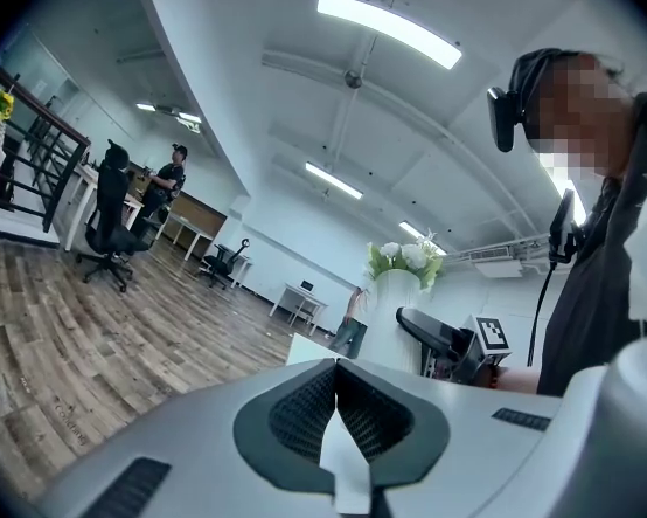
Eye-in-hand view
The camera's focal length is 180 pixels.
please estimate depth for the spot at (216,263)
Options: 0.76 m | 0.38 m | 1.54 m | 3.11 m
3.11 m
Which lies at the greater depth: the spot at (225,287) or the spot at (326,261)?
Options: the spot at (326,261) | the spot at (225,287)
the spot at (326,261)
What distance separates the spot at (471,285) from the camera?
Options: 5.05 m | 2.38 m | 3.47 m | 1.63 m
3.47 m
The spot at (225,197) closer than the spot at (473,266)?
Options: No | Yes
No
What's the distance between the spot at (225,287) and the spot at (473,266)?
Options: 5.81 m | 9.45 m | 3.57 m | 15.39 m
5.81 m
